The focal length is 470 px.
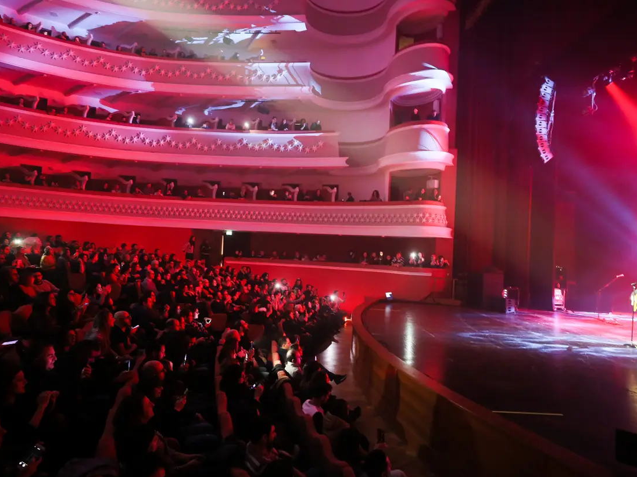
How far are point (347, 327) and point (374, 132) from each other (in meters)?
8.84

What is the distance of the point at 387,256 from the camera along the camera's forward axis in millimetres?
16437

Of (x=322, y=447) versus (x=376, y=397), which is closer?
(x=322, y=447)

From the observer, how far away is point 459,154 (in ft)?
50.1

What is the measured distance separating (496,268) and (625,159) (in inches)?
153

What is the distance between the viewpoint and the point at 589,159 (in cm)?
1136

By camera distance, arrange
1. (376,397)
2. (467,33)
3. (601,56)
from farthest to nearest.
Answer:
(467,33) > (601,56) > (376,397)

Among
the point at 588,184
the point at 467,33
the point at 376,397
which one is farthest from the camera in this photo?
the point at 467,33

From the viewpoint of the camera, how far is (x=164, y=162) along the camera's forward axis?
693 inches

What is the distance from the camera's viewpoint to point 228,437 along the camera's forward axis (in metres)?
2.72

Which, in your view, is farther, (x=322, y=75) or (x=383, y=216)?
(x=322, y=75)

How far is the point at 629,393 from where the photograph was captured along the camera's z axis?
14.7ft

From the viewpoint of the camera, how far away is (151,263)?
384 inches

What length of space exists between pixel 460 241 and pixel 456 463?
11619 millimetres

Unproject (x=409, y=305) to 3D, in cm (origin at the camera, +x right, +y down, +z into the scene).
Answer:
(252, 187, 1325)

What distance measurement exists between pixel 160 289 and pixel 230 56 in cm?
1483

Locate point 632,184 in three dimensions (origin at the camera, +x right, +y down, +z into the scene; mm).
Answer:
(7461, -1294, 11451)

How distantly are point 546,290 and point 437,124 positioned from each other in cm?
635

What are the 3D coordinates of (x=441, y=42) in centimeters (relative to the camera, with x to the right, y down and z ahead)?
(412, -660, 1603)

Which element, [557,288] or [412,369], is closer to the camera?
[412,369]

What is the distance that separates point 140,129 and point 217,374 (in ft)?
48.7

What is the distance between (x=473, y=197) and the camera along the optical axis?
14.3 m

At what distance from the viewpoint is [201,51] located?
1973cm
